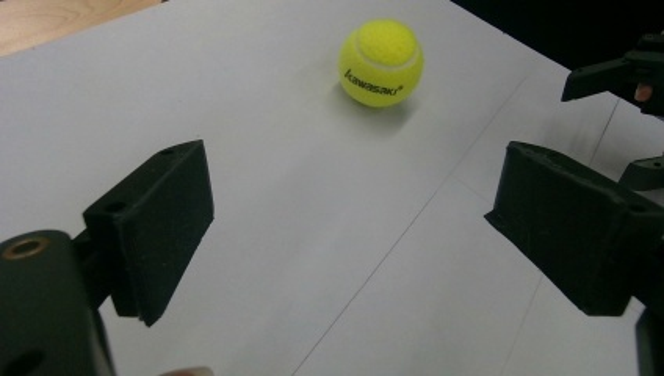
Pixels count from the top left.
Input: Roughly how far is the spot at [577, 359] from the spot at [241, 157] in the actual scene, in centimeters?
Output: Around 25.3 cm
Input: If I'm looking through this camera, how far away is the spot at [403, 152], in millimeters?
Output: Around 273 mm
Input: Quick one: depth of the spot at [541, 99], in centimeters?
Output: Around 35.3 cm
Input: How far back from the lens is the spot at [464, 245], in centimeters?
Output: Around 23.9 cm
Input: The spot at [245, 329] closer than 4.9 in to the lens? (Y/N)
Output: N
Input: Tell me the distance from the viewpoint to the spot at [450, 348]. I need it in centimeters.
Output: Around 19.8 cm
